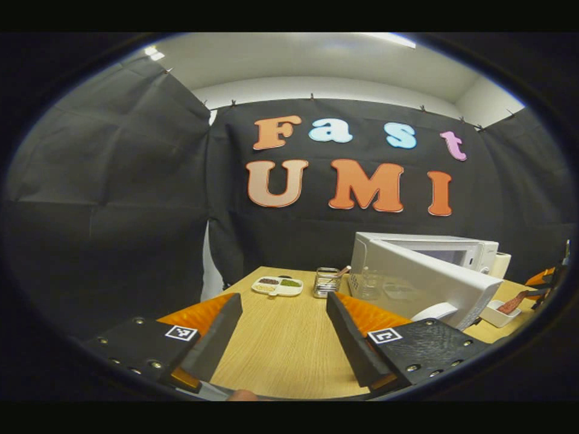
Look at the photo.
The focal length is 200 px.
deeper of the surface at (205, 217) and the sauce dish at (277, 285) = the surface at (205, 217)
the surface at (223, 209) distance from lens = 107.9 centimeters
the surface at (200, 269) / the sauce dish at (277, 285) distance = 66.3 centimeters
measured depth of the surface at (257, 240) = 99.5 centimeters
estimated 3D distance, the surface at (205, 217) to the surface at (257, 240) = 37.6 centimeters
